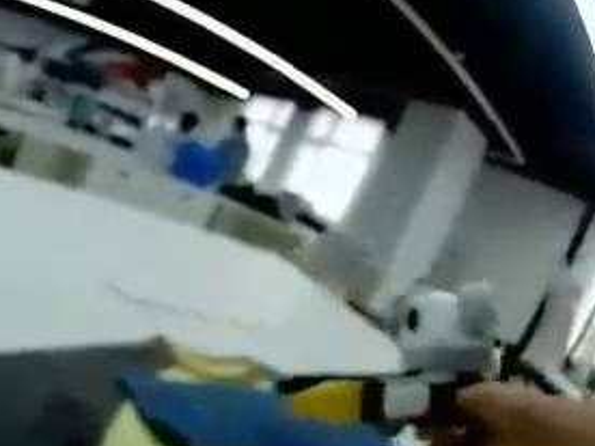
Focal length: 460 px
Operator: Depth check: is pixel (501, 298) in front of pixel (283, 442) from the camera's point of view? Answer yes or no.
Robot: no
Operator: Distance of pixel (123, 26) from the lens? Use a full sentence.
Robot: In camera coordinates, pixel (123, 26) has a depth of 5.64 meters.
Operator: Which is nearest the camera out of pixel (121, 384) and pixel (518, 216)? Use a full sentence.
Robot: Between pixel (121, 384) and pixel (518, 216), the lens is nearest to pixel (121, 384).
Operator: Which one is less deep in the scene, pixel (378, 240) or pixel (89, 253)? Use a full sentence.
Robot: Comparing pixel (378, 240) with pixel (89, 253), the nearer to the camera is pixel (89, 253).
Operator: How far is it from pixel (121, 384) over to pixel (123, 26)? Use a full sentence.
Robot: Going straight from pixel (121, 384) to pixel (123, 26) covers 6.42 meters.
